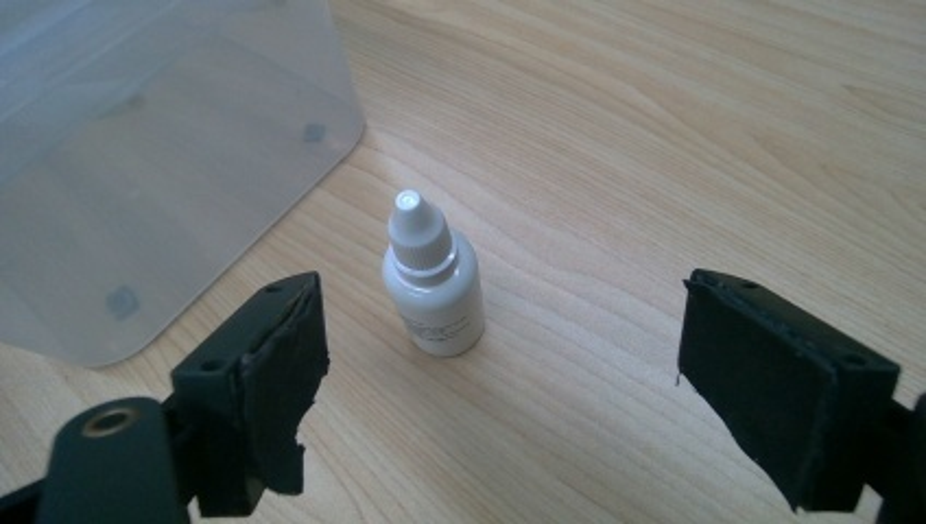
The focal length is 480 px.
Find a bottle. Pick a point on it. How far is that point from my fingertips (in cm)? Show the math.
Where the fingertips would meet: at (499, 289), depth ≈ 11.2 cm
Bottle: at (433, 282), depth ≈ 13.9 cm
Forward = object depth - fingertip depth = 13.9 - 11.2 = 2.7 cm
Right of the fingertips ≈ -1.7 cm
Down from the fingertips ≈ 0.0 cm
Distance = √(forward² + right² + down²) = √(2.7² + (-1.7)² + 0.0²) = 3.2 cm
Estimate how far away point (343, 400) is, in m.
0.18
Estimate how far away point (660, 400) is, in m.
0.17
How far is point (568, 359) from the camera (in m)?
0.18
